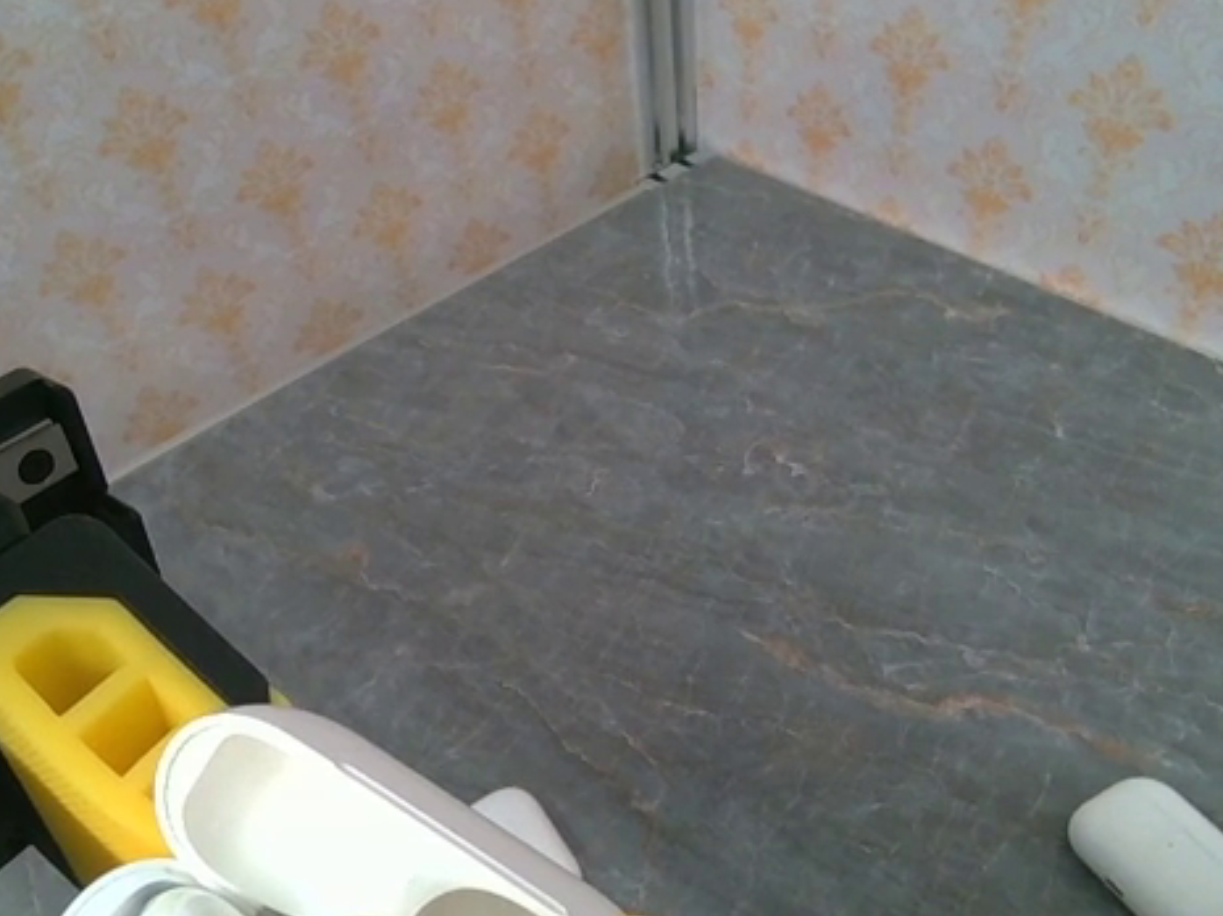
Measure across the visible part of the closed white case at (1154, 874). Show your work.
Physical size: about 4.4 cm
Opposite edges: (1125, 904), (1208, 821)
Size in pixels = sqrt((1208 - 1125)^2 + (904 - 821)^2) = 117 px
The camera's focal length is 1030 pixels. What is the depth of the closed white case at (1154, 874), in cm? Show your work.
Distance from the camera = focal length * physical size / size in pixels = 1030 * 4.4 / 117 = 38.7 cm
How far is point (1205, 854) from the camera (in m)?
0.363
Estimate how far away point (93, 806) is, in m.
0.117
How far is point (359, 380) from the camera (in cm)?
68.9
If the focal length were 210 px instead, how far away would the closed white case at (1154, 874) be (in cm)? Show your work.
Distance from the camera = focal length * physical size / size in pixels = 210 * 4.4 / 117 = 7.9 cm
